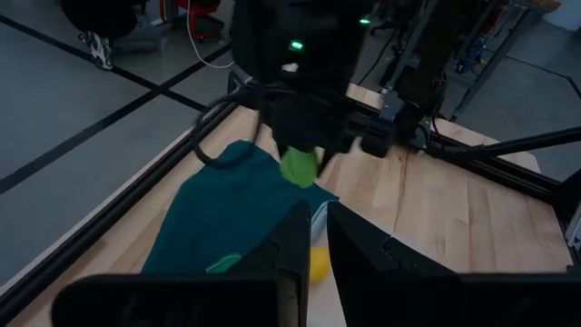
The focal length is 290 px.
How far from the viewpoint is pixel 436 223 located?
0.541 meters

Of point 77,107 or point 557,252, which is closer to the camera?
point 557,252

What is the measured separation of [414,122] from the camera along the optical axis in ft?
2.129

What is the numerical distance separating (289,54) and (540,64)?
529.0cm

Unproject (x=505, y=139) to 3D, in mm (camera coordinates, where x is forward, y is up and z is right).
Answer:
(2487, 229, 1819)

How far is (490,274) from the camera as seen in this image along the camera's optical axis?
35mm

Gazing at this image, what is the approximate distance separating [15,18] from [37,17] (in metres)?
0.134

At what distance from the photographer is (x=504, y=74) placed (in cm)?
353.1

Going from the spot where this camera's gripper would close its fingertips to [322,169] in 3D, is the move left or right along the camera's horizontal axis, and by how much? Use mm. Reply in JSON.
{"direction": "right", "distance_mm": 29}

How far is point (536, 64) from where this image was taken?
4.028 m

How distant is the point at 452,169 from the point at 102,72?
89.90 inches

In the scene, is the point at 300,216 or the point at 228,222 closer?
the point at 300,216

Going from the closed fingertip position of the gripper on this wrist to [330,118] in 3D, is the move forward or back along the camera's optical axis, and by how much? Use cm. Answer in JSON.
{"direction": "forward", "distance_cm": 15.6}

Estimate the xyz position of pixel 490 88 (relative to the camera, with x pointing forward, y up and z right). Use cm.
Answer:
(316.6, 84.4, 215.7)

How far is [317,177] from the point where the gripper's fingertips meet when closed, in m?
0.276

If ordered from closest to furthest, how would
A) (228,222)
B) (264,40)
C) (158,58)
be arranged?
(264,40) < (228,222) < (158,58)

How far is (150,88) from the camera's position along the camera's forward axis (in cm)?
202.7

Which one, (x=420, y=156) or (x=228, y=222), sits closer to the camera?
(x=228, y=222)

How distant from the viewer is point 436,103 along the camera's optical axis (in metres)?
0.604

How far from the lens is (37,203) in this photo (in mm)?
1291

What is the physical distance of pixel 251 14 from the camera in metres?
0.213

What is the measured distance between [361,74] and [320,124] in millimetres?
2773

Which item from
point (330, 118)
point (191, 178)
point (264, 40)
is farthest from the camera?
point (191, 178)

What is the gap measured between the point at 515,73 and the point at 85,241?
4.664m

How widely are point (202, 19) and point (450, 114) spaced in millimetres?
2430

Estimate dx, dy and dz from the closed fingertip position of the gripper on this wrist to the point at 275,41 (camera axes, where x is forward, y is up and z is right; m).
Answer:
(0.101, 0.109, -0.022)

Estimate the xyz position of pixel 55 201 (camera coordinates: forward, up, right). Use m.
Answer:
(1.319, -0.159, -1.074)
